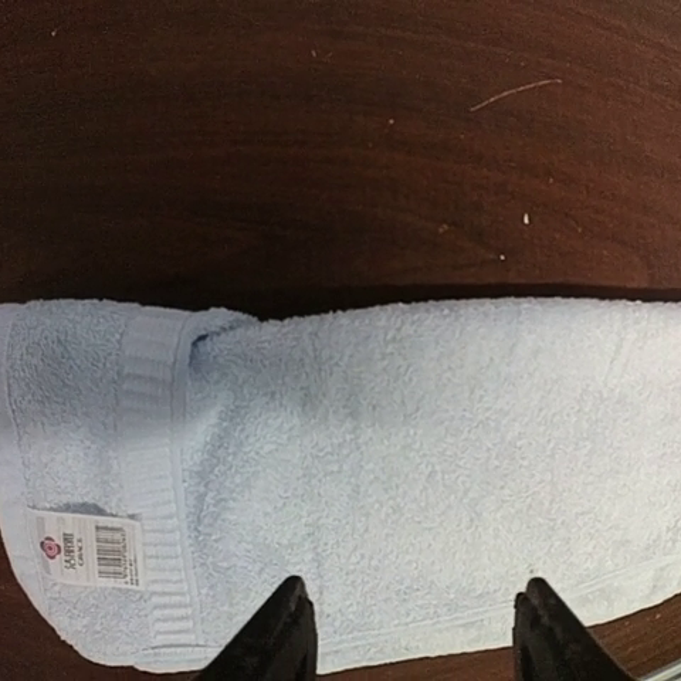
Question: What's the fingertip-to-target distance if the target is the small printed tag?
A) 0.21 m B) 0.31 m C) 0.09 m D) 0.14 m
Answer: D) 0.14 m

